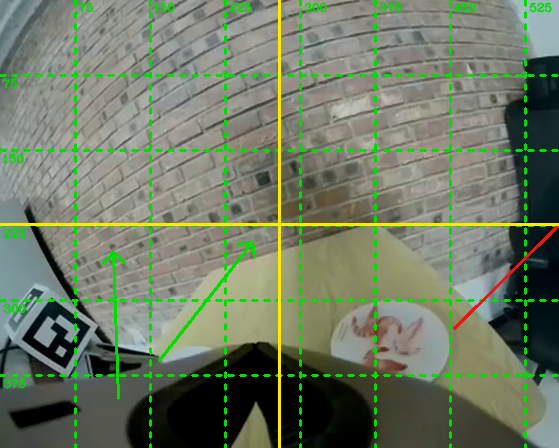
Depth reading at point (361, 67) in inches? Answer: approx. 20 inches
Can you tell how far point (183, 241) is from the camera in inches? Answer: approx. 28 inches
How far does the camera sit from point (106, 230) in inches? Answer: approx. 28 inches
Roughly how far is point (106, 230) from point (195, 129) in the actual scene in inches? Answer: approx. 24 inches
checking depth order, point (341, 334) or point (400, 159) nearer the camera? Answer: point (341, 334)
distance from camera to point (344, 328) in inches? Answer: approx. 11 inches
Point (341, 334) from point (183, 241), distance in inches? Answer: approx. 25 inches
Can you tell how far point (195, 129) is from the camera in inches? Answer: approx. 23 inches
